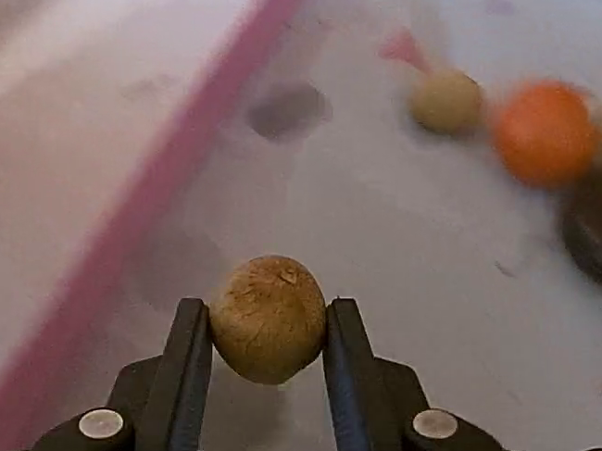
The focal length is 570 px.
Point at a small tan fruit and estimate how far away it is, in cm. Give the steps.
Location: (266, 317)
Edges: (220, 355), (317, 282)
Apparent size = sqrt((317 - 220)^2 + (355 - 282)^2) = 121 px
Physical size ≈ 2.5 cm
Distance from the camera = focal length * physical size / apparent size = 570 * 2.5 / 121 = 11.8 cm
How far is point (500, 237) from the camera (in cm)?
18.8
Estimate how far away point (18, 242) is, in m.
0.201
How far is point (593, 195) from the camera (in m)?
0.174
